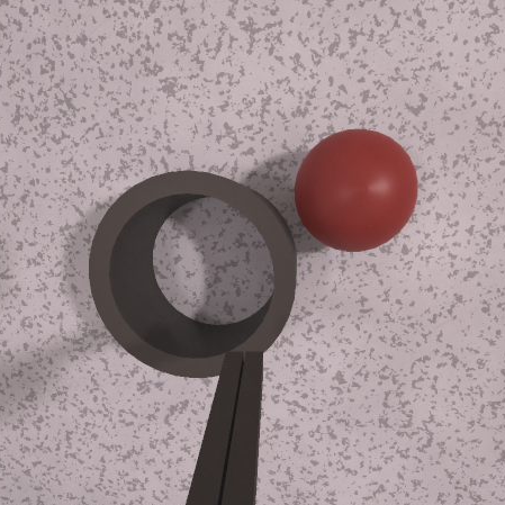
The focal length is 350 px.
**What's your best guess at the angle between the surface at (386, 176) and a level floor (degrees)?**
22

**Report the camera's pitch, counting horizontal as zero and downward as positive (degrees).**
79

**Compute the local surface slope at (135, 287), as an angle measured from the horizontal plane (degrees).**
90

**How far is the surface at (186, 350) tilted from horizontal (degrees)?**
90

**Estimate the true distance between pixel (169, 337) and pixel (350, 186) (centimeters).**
12

